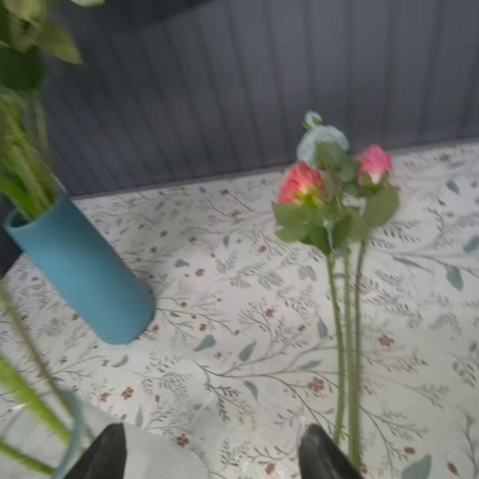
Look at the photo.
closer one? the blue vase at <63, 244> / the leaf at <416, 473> the leaf
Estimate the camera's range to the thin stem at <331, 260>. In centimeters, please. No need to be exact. roughly 43 cm
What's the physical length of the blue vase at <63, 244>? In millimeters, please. roughly 203 mm
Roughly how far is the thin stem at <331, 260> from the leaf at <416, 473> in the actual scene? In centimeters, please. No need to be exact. roughly 24 cm
